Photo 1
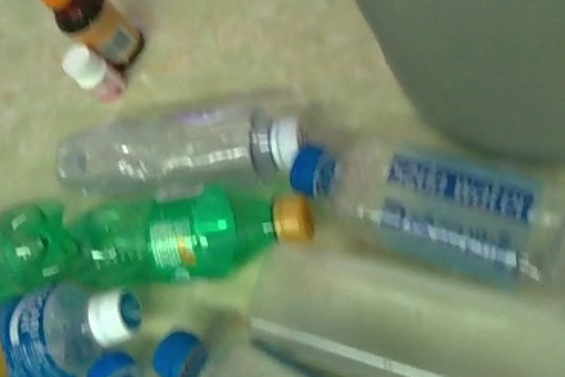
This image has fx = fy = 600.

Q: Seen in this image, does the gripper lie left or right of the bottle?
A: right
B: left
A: A: right
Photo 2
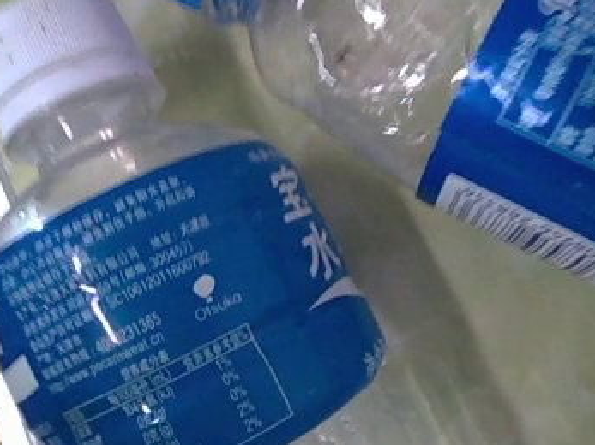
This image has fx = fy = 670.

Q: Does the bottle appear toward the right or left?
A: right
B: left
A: A: right
